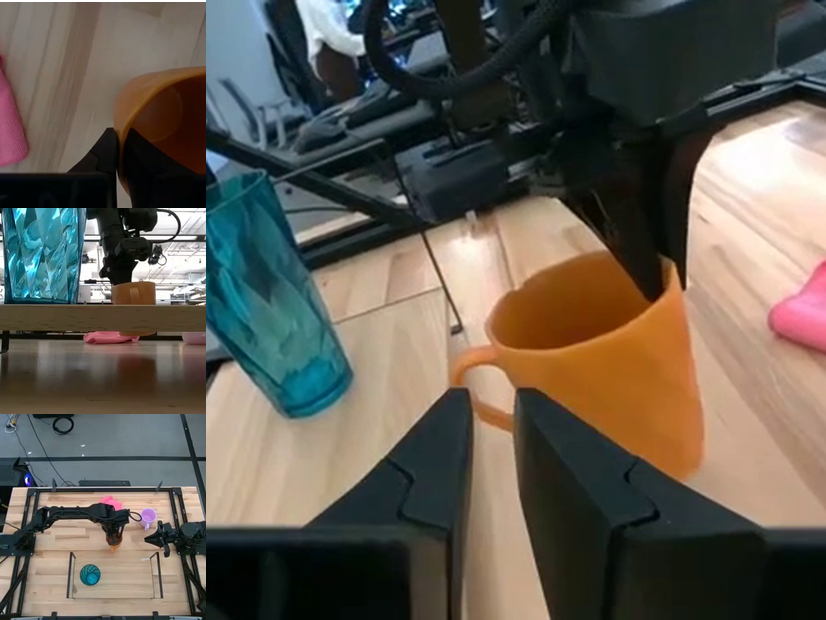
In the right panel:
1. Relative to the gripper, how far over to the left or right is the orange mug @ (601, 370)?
right by 5.3 cm
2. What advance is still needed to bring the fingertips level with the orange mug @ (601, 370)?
11.0 cm
